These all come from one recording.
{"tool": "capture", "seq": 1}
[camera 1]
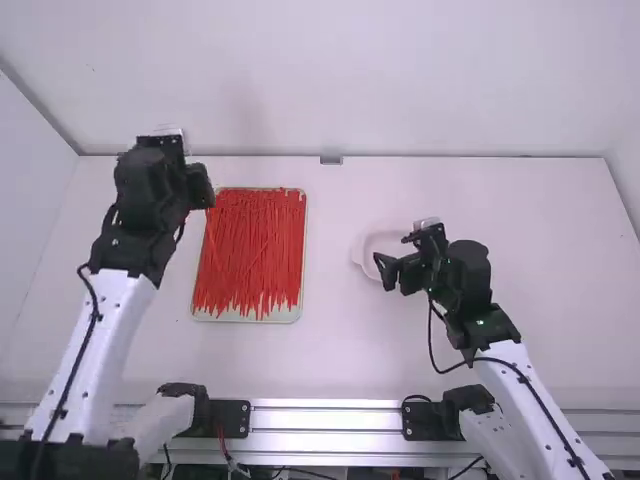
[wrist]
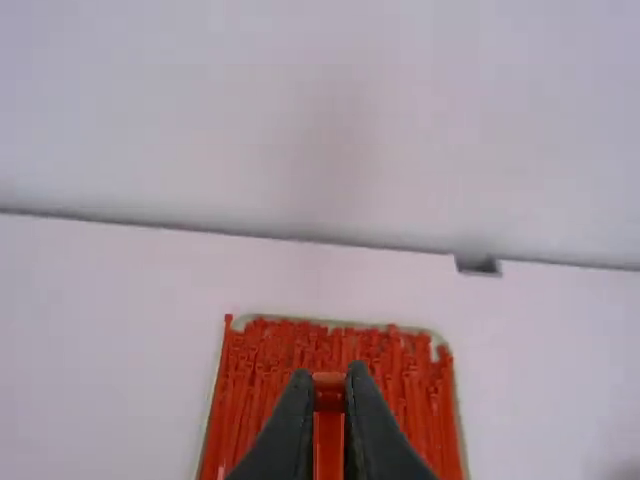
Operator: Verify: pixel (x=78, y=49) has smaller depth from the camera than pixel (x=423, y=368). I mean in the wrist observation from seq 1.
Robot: yes
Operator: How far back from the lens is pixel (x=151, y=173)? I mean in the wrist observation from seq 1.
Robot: 18.8 in
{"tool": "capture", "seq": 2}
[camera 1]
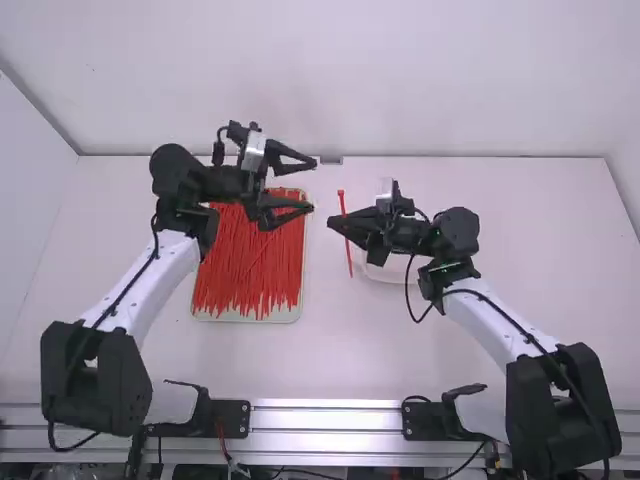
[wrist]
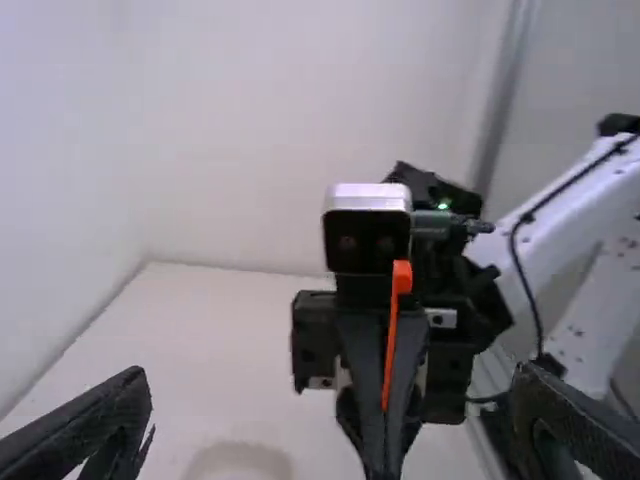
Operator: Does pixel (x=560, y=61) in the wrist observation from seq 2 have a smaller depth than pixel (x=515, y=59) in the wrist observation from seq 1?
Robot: no
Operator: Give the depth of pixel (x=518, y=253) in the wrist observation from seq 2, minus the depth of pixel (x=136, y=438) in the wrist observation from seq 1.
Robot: -2.3 in
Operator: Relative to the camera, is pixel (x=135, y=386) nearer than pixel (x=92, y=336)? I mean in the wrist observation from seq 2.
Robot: yes
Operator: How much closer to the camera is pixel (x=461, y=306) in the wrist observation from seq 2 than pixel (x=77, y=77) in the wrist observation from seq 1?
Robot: 6.4 in
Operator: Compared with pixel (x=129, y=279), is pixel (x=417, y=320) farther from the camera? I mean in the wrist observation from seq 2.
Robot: no
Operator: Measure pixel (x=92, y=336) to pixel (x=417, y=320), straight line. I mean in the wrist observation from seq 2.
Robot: 27.6 in
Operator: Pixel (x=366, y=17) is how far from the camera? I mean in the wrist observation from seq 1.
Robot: 13.2 in
